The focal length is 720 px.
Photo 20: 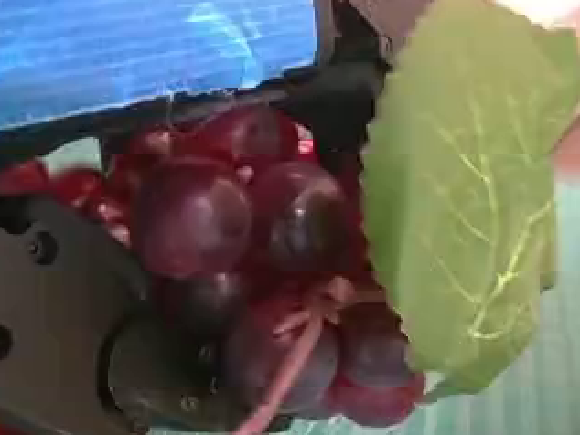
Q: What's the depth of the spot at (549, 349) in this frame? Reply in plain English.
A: Approximately 0.245m.
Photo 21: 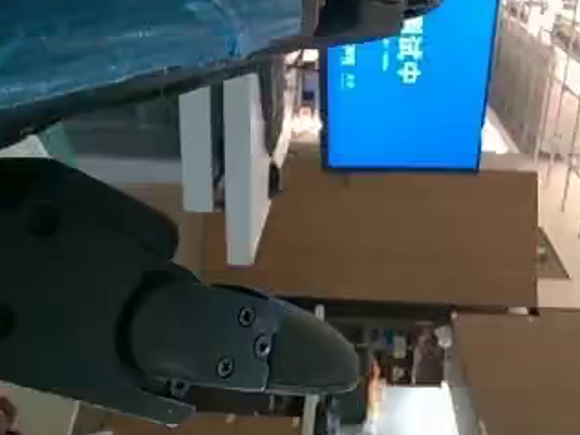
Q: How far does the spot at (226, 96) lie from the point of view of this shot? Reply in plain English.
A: The spot at (226, 96) sits about 1.343m away.
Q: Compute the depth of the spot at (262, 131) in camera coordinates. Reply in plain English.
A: It's roughly 1.526m from the lens.
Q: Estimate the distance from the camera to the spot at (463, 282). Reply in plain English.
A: It's 3.709m away.
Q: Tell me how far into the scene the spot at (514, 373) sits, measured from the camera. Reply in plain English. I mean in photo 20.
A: Its depth is about 0.235m.
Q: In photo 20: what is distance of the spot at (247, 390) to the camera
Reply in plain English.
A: Close to 0.101m.
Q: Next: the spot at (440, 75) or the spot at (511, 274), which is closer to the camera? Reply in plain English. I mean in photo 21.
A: Should be the spot at (440, 75).
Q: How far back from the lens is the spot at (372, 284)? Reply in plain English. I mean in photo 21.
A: Roughly 3.790m from the viewpoint.
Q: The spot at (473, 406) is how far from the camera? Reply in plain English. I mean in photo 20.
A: Estimated at 0.222m.
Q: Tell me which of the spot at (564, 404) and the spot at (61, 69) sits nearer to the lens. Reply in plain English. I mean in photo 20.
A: The spot at (61, 69), it seems.
